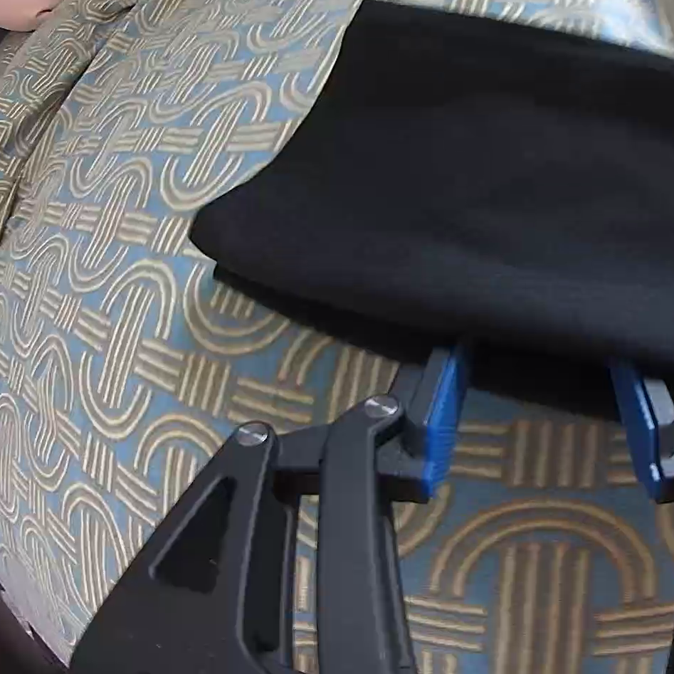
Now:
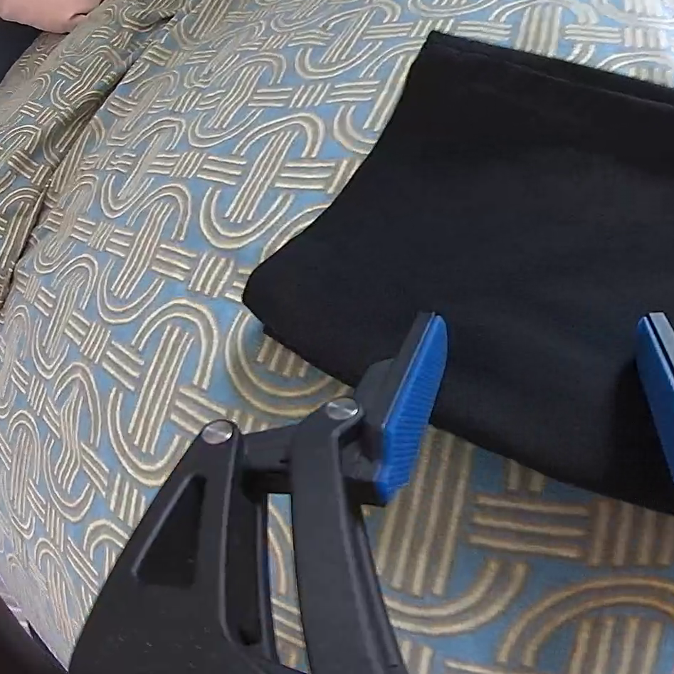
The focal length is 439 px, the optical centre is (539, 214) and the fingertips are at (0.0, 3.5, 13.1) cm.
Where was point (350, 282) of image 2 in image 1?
[288, 224]
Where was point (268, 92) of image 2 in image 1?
[222, 68]
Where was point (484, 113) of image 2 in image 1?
[411, 68]
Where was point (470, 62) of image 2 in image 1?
[400, 24]
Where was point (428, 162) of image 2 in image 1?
[366, 116]
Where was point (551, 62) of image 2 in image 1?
[480, 21]
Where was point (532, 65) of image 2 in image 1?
[459, 24]
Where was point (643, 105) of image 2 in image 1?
[567, 55]
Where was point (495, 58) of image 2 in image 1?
[424, 19]
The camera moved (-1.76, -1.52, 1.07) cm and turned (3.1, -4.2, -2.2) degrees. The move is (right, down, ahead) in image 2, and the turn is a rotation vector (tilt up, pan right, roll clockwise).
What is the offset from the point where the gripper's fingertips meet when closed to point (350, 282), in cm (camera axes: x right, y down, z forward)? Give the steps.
Same point in image 1: (288, 224)
Lens distortion: too large to triangulate
Estimated depth ≈ 13.5 cm
Right of the camera ≈ -6.3 cm
Down from the camera ≈ 2.2 cm
From the fingertips = (right, down, depth) − fingertips = (-6.3, 2.2, 13.5) − (0.0, 3.5, 13.1) = (-6.3, -1.3, 0.4) cm
Would the fingertips close on that exact spot? no
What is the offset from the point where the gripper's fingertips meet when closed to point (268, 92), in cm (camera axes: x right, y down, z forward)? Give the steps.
Same point in image 1: (222, 68)
Lens distortion: too large to triangulate
Estimated depth ≈ 22.6 cm
Right of the camera ≈ -16.7 cm
Down from the camera ≈ -7.5 cm
From the fingertips = (right, down, depth) − fingertips = (-16.7, -7.5, 22.6) − (0.0, 3.5, 13.1) = (-16.7, -11.0, 9.5) cm
Would the fingertips close on that exact spot? no
